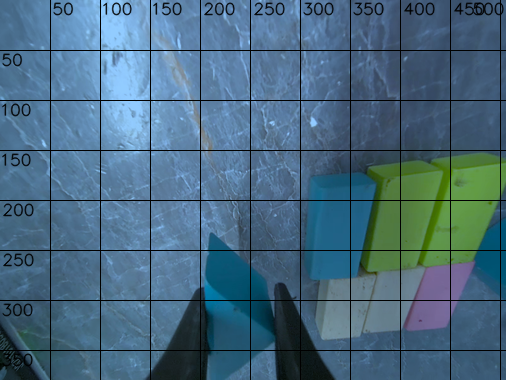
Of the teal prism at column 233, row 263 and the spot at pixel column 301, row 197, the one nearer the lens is the teal prism at column 233, row 263.
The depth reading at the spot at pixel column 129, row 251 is 13.4 cm.
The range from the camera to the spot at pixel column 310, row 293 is 16.6 cm.
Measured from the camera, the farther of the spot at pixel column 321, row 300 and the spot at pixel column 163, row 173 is the spot at pixel column 321, row 300.
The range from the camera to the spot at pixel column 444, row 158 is 12.3 cm.
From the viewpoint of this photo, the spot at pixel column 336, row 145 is 11.7 cm away.
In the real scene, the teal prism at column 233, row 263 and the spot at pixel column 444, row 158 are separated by 12.4 cm, point to point.
